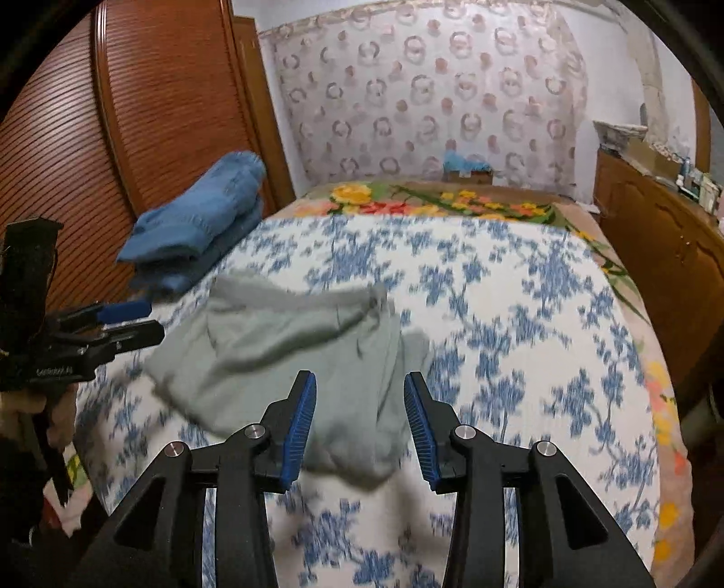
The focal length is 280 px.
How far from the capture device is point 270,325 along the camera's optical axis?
22.6 centimetres

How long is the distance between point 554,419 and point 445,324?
11.7 cm

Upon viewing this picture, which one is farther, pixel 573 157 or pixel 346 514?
pixel 573 157

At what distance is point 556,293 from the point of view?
8.83 inches

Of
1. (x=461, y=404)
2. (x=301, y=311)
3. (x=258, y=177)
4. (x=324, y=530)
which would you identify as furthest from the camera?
(x=258, y=177)

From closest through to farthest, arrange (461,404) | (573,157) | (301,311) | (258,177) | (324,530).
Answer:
1. (324,530)
2. (461,404)
3. (301,311)
4. (258,177)
5. (573,157)

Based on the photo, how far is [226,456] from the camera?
0.209 feet

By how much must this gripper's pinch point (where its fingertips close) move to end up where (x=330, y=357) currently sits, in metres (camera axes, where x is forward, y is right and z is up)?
(0.075, -0.022, 0.001)

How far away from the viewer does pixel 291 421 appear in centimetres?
8.4

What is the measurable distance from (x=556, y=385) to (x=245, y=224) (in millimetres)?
477

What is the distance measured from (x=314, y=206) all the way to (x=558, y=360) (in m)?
1.170

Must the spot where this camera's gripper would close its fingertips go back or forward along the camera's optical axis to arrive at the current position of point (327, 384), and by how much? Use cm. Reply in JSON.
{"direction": "forward", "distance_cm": 5.7}

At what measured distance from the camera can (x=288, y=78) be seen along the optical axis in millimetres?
1542

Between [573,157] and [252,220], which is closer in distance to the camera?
[252,220]

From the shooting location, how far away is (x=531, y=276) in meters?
0.248

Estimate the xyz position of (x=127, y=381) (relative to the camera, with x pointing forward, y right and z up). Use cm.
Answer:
(23.1, -26.1, -8.2)

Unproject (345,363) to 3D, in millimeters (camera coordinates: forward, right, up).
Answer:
(197, -10, -39)

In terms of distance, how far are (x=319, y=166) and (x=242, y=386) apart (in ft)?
6.896

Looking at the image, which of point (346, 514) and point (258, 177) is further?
point (258, 177)

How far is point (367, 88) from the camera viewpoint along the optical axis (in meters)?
1.484

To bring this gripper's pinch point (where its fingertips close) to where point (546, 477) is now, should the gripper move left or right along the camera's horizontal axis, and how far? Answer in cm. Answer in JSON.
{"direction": "right", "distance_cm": 4.8}

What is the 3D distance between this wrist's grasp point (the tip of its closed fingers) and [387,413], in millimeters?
48

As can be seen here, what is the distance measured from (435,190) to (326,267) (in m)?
1.043

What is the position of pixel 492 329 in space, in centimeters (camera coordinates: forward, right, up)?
(21.0, 10.7, -1.7)

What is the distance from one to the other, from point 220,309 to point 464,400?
226mm

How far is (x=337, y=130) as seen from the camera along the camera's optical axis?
5.691 ft

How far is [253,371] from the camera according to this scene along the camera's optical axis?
203mm
